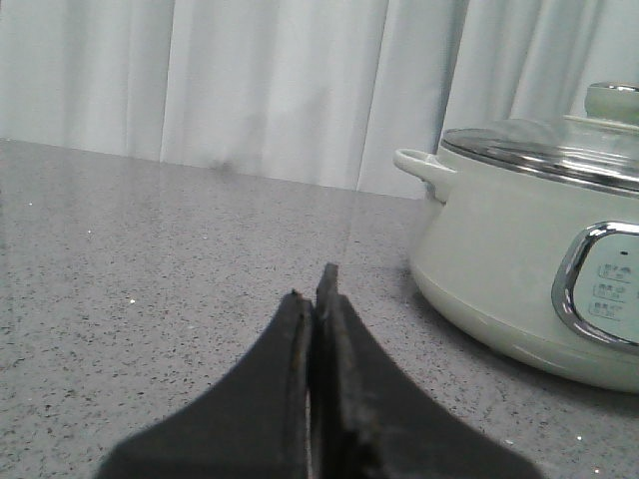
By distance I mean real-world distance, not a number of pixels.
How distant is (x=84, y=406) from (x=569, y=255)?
273mm

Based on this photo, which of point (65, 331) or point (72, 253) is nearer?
point (65, 331)

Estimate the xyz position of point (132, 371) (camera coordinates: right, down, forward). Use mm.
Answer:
(-103, 85, 271)

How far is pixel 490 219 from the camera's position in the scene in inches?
12.58

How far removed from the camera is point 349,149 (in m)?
0.78

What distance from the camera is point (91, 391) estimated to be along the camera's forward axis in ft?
0.82

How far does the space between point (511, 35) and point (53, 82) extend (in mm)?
691

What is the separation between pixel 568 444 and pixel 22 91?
2.704 ft

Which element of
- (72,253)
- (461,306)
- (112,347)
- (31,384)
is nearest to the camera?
(31,384)

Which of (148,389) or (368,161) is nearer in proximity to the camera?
(148,389)

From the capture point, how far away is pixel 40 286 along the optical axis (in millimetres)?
348

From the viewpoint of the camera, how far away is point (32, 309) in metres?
0.32

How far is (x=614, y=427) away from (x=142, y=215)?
0.46m

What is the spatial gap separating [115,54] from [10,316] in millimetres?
539

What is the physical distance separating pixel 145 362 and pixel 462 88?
24.36 inches

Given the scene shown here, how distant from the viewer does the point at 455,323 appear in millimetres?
357

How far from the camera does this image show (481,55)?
72.7cm

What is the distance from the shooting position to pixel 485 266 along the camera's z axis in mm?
323

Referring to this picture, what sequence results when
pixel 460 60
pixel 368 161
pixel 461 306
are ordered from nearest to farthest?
1. pixel 461 306
2. pixel 460 60
3. pixel 368 161

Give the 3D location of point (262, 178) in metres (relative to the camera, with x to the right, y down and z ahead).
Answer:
(-0.094, -0.063, 0.786)

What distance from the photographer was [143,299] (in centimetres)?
35.0

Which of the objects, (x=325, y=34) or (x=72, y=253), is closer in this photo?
(x=72, y=253)

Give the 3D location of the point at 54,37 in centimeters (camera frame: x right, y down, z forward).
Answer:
(-39.1, -26.5, 72.6)
